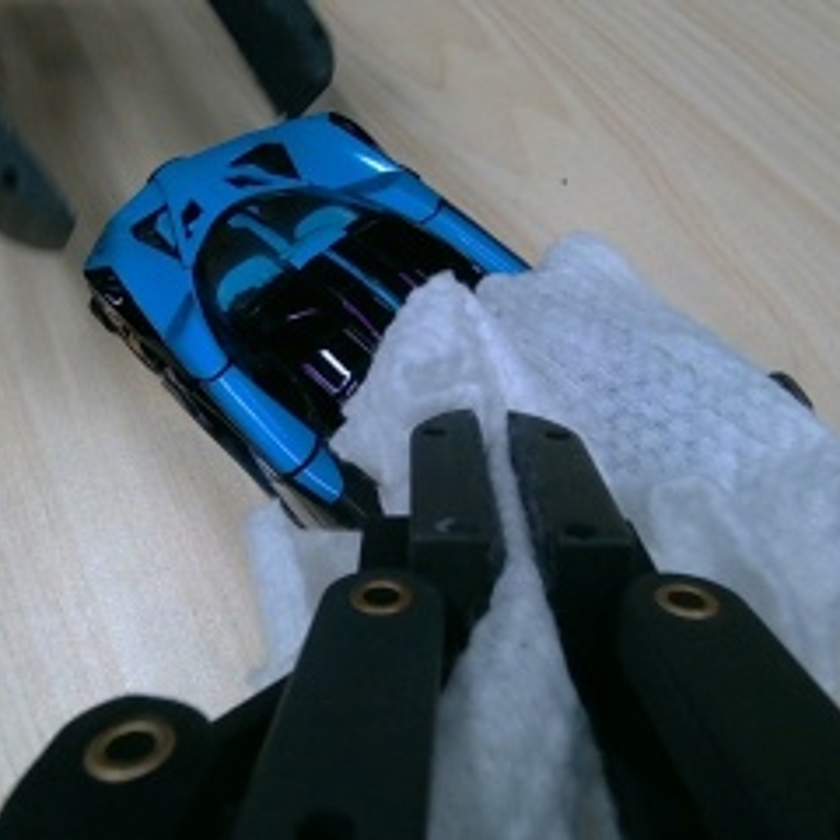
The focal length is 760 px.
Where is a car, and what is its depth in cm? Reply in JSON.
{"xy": [281, 236], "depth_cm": 15.3}
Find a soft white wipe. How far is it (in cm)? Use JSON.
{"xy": [740, 488], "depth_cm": 10.1}
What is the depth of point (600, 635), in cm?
7.5
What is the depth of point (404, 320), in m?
0.125
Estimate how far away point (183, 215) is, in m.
0.155
